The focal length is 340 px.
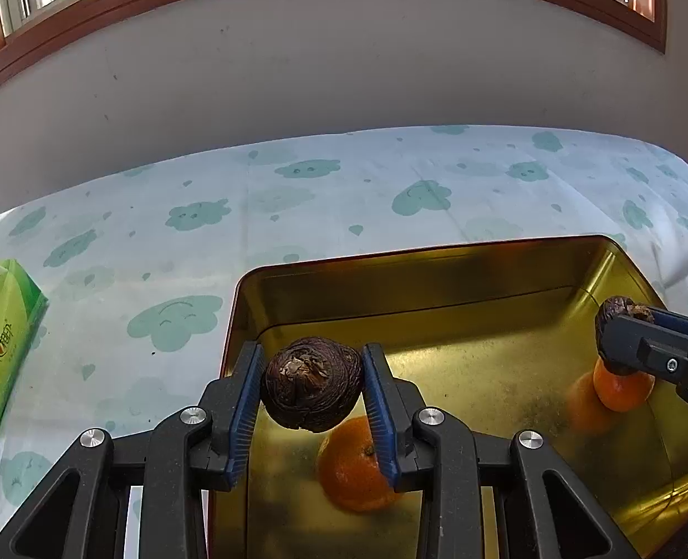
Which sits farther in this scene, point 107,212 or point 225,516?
point 107,212

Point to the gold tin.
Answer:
[420, 275]

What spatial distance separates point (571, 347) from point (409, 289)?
0.379 feet

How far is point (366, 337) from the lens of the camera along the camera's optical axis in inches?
7.61

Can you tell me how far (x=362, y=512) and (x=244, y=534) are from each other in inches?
2.07

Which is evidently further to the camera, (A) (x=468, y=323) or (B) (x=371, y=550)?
(A) (x=468, y=323)

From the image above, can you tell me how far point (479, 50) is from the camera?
43.4cm

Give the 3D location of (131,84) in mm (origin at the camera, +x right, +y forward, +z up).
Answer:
(-327, 393, 307)

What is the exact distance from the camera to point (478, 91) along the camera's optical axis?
48.6cm

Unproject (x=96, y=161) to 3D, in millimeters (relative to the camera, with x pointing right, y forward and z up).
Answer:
(-438, 464, 208)

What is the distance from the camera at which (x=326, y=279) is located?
0.17 meters

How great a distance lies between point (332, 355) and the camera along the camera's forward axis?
11.3cm

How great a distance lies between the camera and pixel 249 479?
0.14 meters

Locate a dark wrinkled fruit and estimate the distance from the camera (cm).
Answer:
(312, 384), 10.4 cm

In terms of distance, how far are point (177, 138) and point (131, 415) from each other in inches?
18.47

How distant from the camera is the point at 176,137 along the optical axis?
47.2cm

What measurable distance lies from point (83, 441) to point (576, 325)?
255 millimetres

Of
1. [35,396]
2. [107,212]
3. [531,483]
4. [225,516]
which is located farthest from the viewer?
[107,212]

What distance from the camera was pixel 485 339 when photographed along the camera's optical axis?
0.618 ft
